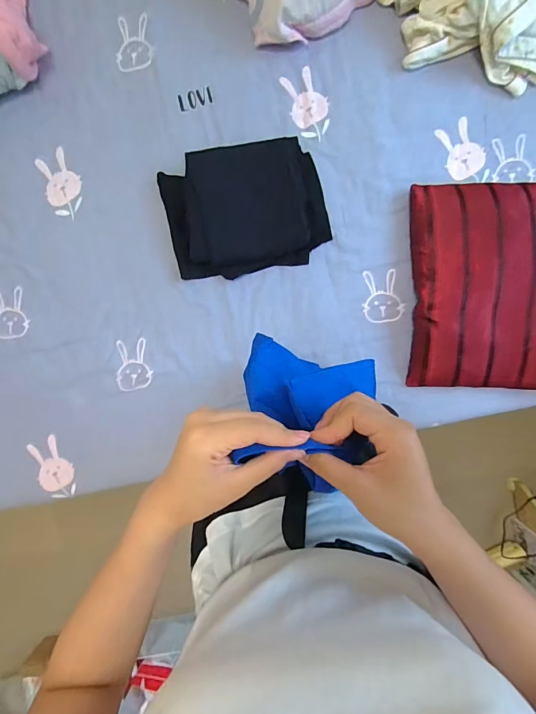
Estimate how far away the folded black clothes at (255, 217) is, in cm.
80.3
